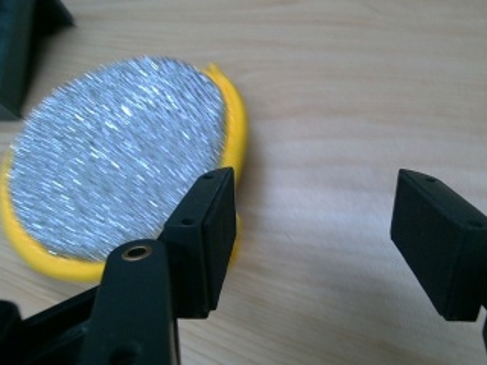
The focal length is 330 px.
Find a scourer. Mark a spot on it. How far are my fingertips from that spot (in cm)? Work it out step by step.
Where the fingertips would meet: pixel (313, 201), depth: about 11.2 cm
Scourer: pixel (139, 126), depth: about 15.2 cm
Forward = object depth - fingertip depth = 15.2 - 11.2 = 4.0 cm
Right of the fingertips: about -7.7 cm
Down from the fingertips: about -3.2 cm
Straight-line distance = sqrt(forward^2 + right^2 + down^2) = sqrt(4.0^2 + (-7.7)^2 + (-3.2)^2) = 9.2 cm
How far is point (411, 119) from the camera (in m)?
0.169
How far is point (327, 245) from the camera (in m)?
0.145
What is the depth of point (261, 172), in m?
0.166
